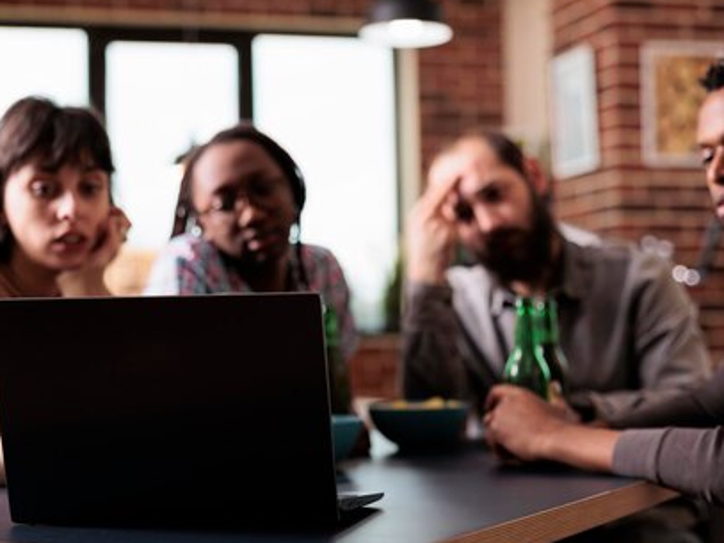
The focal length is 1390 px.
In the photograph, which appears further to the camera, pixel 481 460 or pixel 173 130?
pixel 173 130

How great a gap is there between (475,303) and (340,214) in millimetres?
5065

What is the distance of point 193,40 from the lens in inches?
296

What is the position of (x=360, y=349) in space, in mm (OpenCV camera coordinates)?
(-9, 415, 7375)

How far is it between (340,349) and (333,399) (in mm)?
164

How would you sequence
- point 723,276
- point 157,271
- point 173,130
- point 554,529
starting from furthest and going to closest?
point 173,130 > point 723,276 > point 157,271 > point 554,529

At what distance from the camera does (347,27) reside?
774 centimetres

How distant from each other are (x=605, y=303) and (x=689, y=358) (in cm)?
18

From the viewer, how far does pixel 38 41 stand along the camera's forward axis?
7342 millimetres

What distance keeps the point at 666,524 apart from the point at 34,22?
5.74 metres

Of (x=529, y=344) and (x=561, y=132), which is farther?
(x=561, y=132)

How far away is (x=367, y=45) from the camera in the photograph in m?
7.82

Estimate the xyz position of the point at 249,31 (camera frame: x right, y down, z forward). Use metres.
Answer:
(-0.61, -1.32, 7.61)

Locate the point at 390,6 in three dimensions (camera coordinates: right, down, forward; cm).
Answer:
(11, -102, 533)

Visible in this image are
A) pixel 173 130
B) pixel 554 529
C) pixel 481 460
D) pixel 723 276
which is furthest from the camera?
pixel 173 130

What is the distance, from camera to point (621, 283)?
2533 millimetres

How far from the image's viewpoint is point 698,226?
6302mm

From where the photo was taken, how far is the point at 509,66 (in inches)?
309

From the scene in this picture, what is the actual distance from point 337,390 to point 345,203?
558 cm

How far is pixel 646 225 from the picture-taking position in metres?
6.24

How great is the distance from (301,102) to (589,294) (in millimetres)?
5279

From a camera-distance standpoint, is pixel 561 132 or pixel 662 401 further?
pixel 561 132

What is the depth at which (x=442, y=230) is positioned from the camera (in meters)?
2.53
